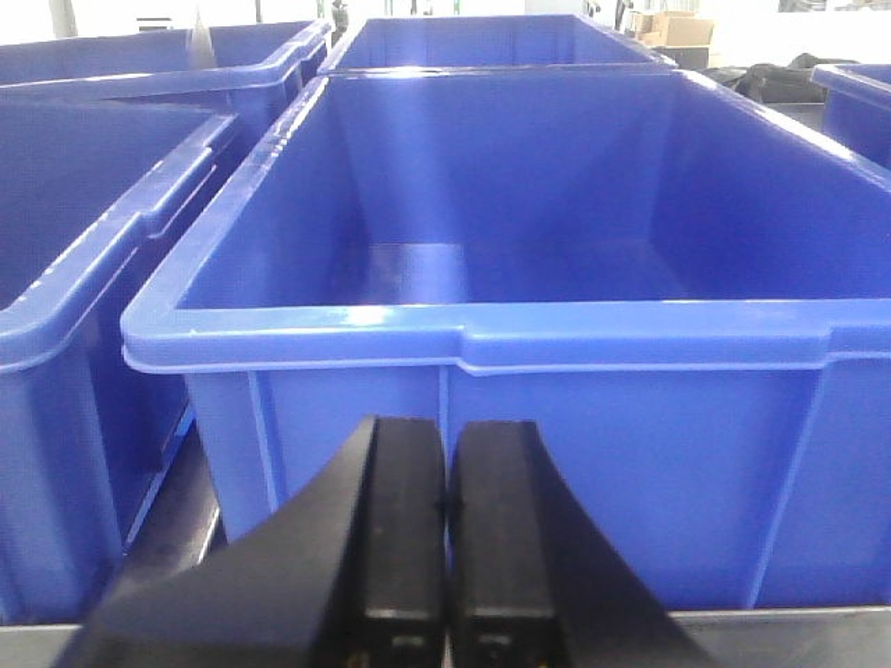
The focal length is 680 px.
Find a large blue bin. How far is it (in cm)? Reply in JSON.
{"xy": [549, 38], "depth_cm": 105.4}
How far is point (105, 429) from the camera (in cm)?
30.4
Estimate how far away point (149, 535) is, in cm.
33.2
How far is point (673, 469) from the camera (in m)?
0.275
